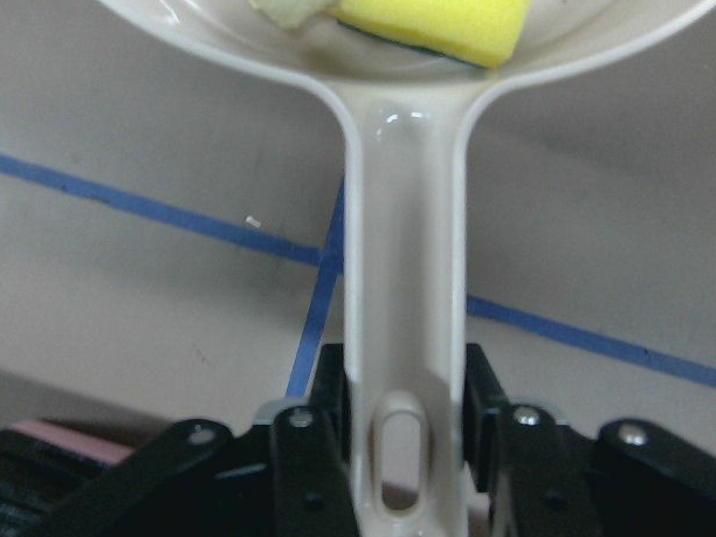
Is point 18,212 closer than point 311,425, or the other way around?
point 311,425

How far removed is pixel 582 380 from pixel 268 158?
0.602 feet

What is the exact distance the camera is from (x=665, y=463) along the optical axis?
3.76 inches

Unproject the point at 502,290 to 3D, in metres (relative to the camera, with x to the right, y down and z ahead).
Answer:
(0.069, 0.011, 0.260)

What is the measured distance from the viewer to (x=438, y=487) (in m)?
0.145

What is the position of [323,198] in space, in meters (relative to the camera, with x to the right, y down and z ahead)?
(-0.016, -0.033, 0.260)

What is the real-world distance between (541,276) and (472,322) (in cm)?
3.9

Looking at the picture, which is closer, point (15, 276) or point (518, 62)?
point (518, 62)

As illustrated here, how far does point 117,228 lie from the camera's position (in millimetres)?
265

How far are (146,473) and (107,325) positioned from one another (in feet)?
0.648

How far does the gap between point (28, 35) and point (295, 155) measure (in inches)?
5.47

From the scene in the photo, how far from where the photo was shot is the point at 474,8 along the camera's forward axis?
0.497 feet

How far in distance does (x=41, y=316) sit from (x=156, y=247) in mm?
68

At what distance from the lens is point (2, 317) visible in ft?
0.890

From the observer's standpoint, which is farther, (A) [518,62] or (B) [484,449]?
(A) [518,62]

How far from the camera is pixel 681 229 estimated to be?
0.834 feet

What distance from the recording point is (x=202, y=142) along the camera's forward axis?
26.0 cm

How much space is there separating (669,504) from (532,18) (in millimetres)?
144

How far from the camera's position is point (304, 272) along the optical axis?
0.863 feet

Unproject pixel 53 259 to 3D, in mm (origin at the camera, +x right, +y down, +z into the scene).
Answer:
(-149, -5, 268)

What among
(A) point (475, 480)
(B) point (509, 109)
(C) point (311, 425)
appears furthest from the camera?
(B) point (509, 109)

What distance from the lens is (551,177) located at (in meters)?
0.254

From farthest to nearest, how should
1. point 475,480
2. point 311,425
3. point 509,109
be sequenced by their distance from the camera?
point 509,109, point 475,480, point 311,425
